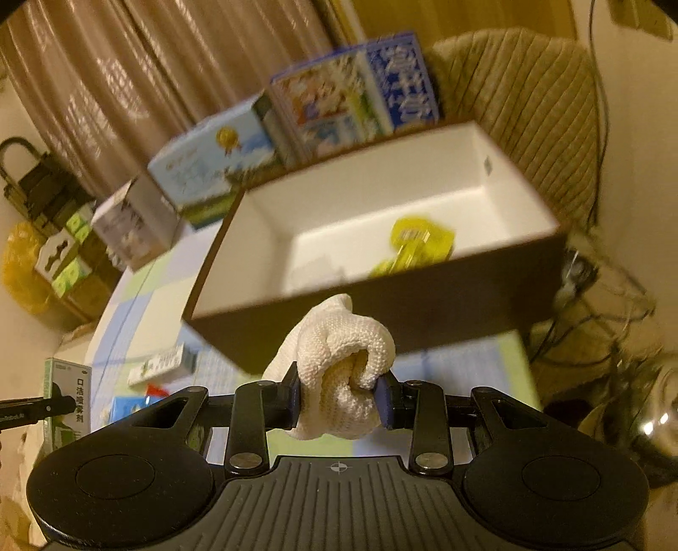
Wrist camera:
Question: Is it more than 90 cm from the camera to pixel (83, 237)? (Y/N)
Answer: Y

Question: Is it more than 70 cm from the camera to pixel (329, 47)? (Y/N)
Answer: Y

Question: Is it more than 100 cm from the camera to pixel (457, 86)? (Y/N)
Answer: N

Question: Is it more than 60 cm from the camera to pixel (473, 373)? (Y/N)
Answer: N

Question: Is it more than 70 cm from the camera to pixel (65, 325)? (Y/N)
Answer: Y

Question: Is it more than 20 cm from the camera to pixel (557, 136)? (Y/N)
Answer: Y

